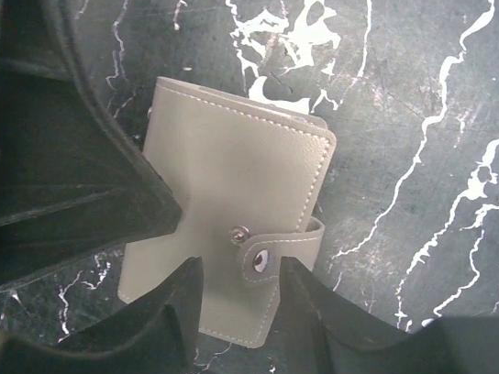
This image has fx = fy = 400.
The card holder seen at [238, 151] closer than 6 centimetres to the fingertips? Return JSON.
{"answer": true}

